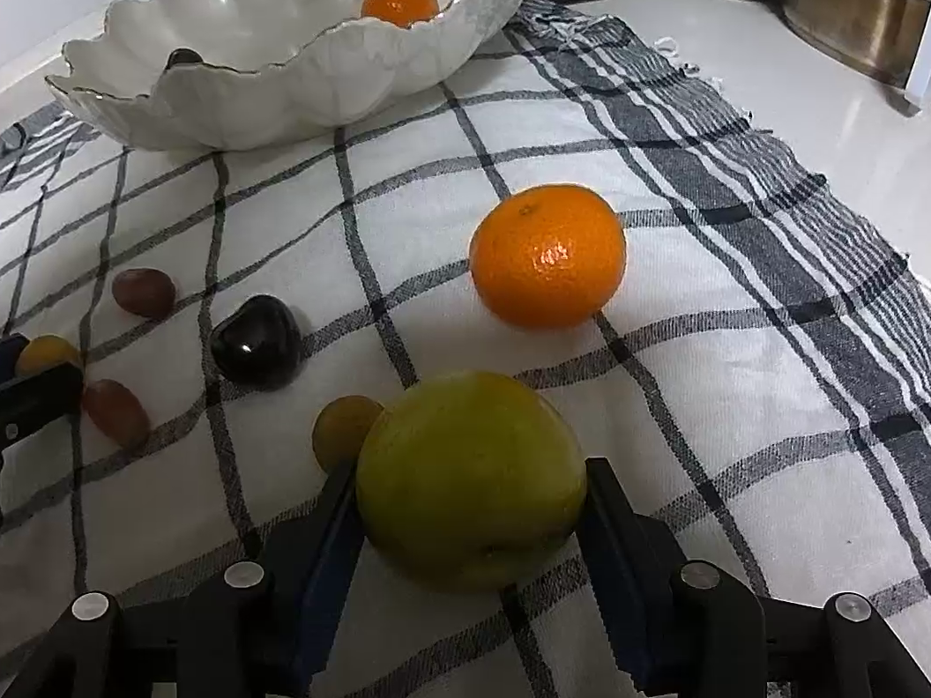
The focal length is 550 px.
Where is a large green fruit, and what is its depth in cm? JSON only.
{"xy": [470, 475], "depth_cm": 9.5}
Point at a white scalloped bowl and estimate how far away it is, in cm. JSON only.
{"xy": [294, 62], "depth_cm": 17.1}
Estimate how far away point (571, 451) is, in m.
0.10
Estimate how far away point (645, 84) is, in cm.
26.1
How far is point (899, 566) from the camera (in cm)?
10.7
